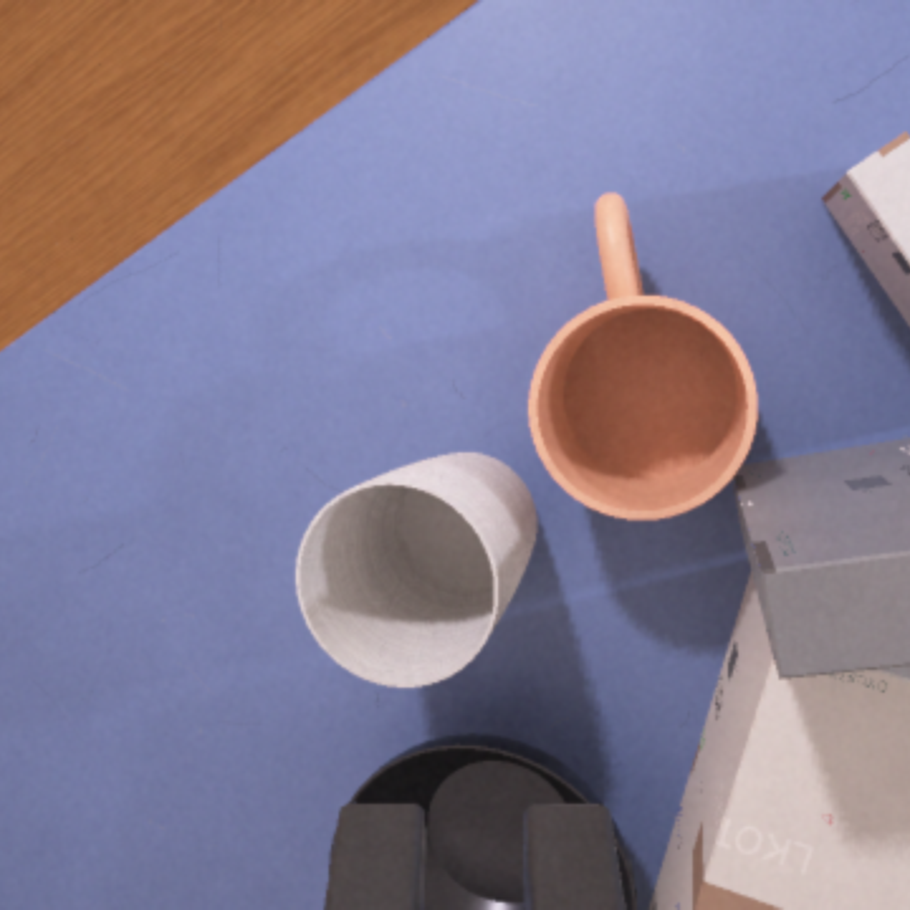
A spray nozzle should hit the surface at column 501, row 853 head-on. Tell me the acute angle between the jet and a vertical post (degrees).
0 deg

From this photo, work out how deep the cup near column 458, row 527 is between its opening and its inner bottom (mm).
94 mm

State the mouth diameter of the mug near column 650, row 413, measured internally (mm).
65 mm

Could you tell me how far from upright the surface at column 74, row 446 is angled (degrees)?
90 deg

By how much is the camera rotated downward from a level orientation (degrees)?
74 deg

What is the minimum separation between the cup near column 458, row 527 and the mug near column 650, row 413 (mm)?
21 mm

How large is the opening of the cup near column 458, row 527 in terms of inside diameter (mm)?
62 mm

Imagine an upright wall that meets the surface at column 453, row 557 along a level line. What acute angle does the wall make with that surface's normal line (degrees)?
0 deg

